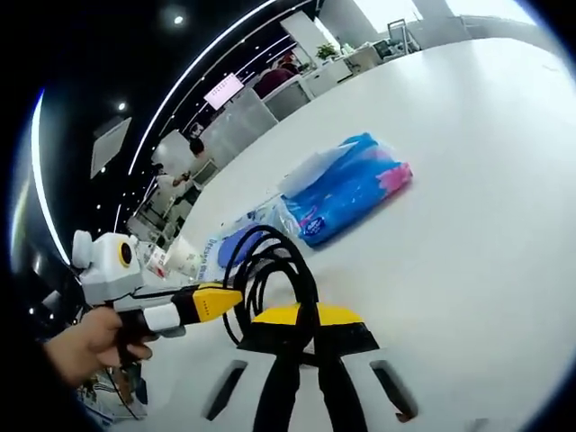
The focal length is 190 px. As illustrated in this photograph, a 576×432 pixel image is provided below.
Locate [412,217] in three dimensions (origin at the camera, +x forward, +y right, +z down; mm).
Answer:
(160, 103, -3)

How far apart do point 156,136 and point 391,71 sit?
20.268 ft

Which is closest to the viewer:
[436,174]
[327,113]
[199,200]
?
[436,174]

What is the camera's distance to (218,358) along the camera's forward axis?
190 mm

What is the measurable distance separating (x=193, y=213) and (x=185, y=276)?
1.930ft

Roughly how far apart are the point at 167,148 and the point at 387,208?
592.7 cm

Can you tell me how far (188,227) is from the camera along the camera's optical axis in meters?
0.738

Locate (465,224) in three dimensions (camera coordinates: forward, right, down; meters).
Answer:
(0.119, 0.138, 0.003)

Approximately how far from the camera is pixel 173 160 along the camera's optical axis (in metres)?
4.173

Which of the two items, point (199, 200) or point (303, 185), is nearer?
point (303, 185)

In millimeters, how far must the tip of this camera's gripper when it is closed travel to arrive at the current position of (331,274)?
55

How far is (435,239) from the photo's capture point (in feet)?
0.438

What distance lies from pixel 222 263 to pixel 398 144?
12.98 inches

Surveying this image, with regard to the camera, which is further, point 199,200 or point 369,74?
point 199,200

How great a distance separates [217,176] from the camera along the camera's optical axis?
3.264 feet

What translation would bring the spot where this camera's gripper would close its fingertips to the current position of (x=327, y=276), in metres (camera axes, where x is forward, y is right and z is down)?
(0.054, 0.012, 0.000)

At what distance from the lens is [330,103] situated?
0.565 metres

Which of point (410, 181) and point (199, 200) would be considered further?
point (199, 200)

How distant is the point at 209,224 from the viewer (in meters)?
0.528

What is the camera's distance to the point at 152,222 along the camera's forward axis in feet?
14.012

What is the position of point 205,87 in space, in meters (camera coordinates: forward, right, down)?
(3.940, -2.812, -3.821)

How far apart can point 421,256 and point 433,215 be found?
0.137 feet

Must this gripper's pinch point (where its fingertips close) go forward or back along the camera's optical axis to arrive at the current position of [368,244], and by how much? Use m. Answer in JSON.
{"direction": "forward", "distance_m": 0.047}

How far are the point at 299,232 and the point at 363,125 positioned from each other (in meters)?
0.261

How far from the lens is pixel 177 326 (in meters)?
0.109

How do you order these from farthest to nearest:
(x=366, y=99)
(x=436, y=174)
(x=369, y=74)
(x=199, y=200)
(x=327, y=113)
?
(x=199, y=200), (x=369, y=74), (x=327, y=113), (x=366, y=99), (x=436, y=174)

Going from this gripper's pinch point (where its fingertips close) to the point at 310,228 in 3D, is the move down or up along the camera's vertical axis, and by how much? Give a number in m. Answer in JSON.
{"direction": "up", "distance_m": 0.048}
